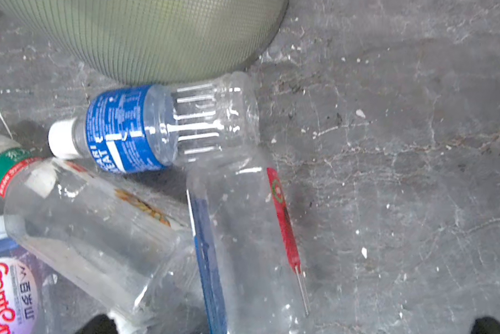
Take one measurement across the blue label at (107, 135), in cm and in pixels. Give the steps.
Real size ≈ 4.4 cm
Endpoints: (87, 139), (144, 128)
Size in the image = √((144 − 87)² + (139 − 128)²) = 58 px
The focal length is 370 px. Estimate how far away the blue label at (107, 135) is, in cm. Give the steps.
Distance from the camera = focal length × real size / size in the image = 370 × 4.4 / 58 = 28.1 cm
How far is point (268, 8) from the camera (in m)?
0.32
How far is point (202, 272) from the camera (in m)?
0.24
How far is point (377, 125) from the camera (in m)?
0.31
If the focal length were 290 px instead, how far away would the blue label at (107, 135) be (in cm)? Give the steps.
Distance from the camera = focal length × real size / size in the image = 290 × 4.4 / 58 = 22.0 cm
